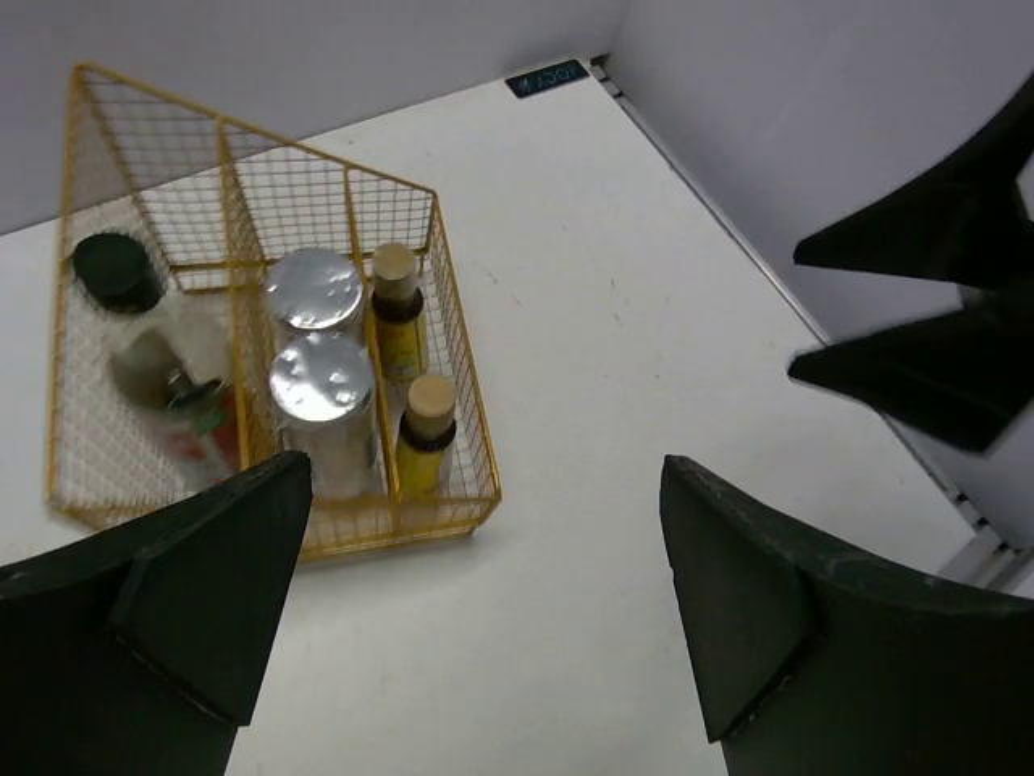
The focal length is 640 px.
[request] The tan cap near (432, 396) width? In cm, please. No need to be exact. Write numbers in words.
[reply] three centimetres
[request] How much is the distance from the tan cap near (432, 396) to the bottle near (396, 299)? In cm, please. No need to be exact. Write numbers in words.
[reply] nine centimetres
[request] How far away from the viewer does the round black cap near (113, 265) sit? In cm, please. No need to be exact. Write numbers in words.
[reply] twenty-five centimetres
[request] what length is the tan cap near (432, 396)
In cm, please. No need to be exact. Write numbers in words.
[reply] four centimetres
